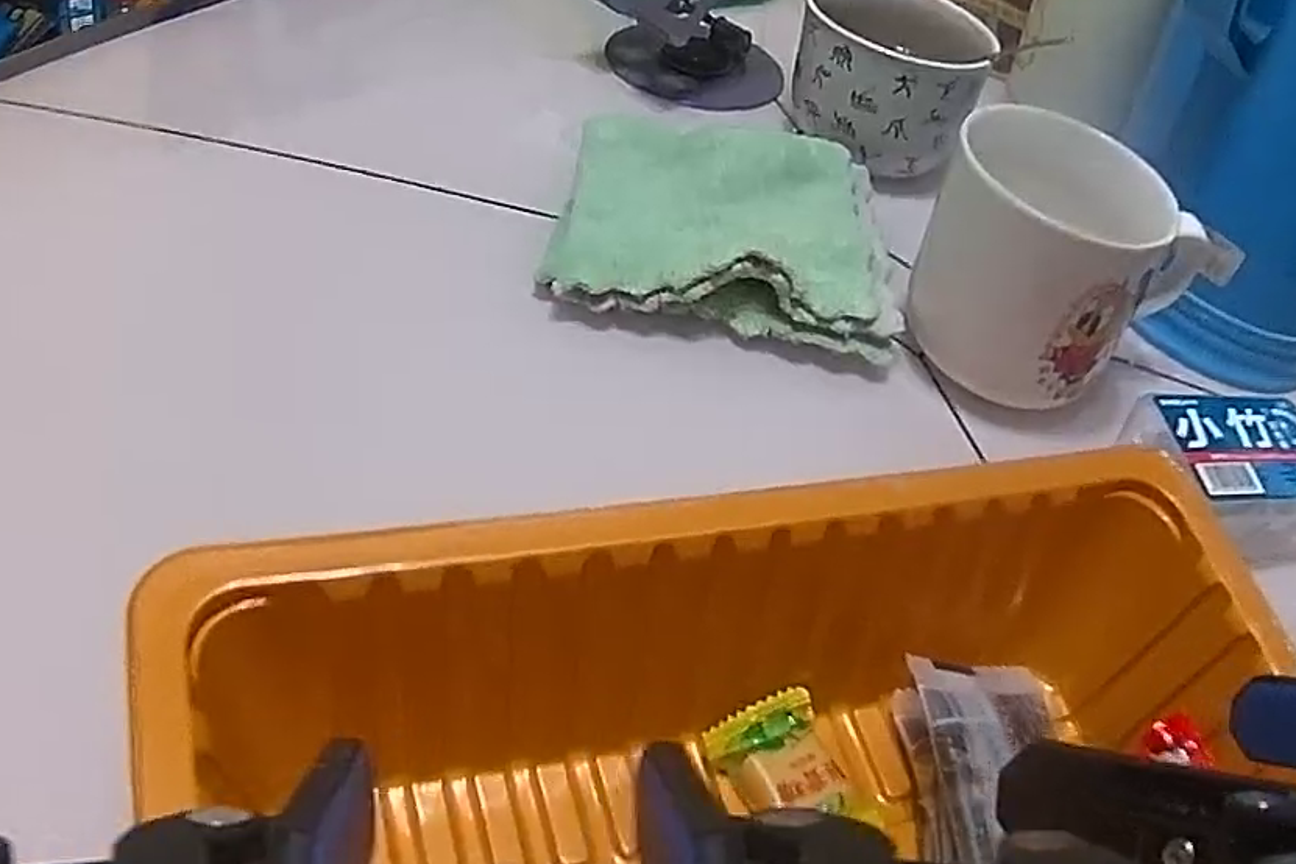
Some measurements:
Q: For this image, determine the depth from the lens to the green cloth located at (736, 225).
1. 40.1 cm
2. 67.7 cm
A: 1
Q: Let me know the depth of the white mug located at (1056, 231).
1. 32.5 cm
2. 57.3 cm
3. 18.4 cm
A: 1
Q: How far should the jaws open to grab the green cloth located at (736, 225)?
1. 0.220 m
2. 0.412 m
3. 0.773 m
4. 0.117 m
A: 4
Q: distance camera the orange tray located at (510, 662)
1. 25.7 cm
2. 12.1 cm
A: 1
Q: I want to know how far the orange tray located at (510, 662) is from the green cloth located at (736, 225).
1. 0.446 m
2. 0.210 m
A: 2
